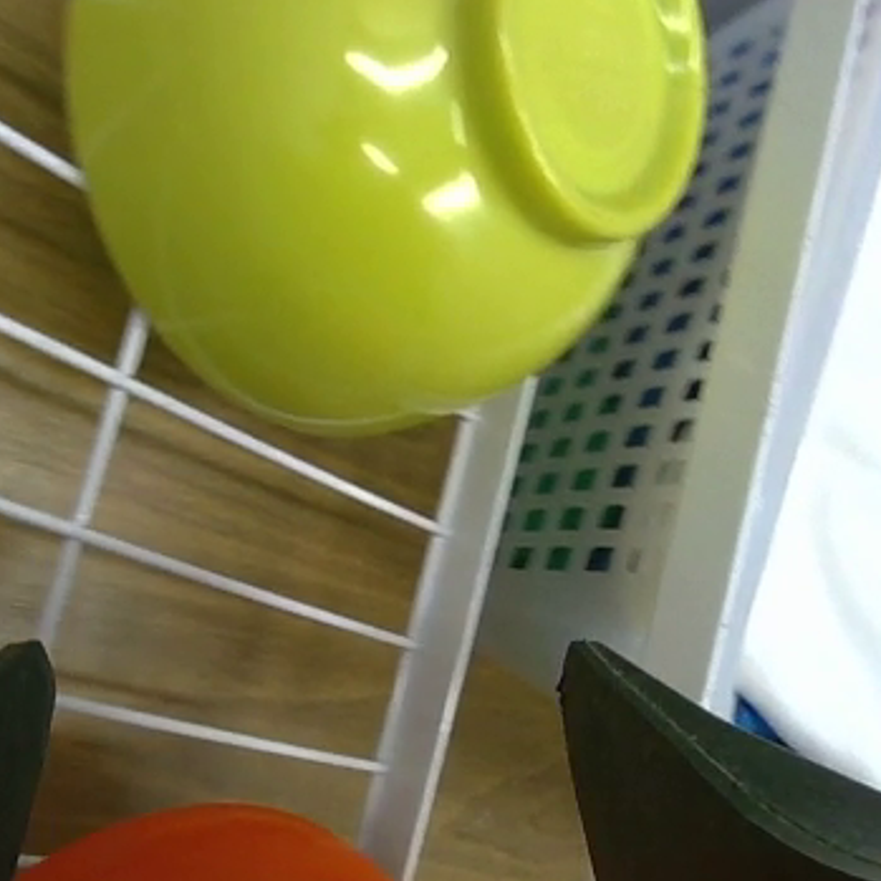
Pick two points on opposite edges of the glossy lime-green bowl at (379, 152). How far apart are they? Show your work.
Actual size ≈ 9.3 cm
Opposite edges: (87, 179), (685, 179)
Size in pixels = 685 − 87 = 598 px
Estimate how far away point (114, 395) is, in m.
0.208
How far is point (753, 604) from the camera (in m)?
0.180
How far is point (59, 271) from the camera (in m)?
0.199
